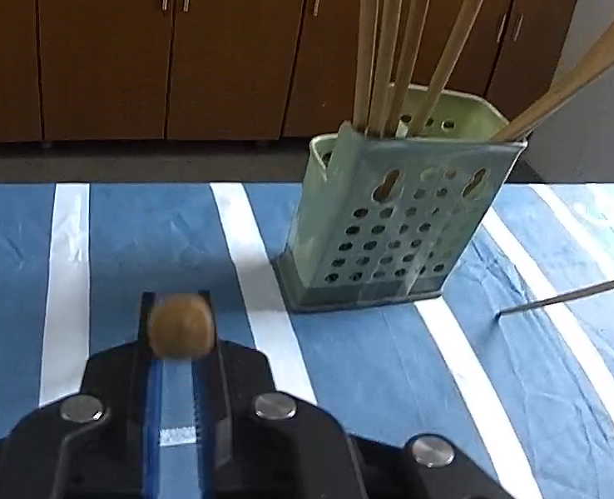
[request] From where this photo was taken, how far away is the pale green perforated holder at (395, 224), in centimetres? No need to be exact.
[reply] 32cm
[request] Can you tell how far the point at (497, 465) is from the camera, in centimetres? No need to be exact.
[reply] 29cm
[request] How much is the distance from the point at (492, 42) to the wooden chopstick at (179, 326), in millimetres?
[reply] 1872mm
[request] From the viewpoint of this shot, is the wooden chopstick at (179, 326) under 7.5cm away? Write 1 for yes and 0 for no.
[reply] 0
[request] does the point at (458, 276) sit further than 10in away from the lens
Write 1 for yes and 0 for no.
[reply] 1
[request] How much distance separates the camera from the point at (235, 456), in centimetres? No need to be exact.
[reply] 8cm
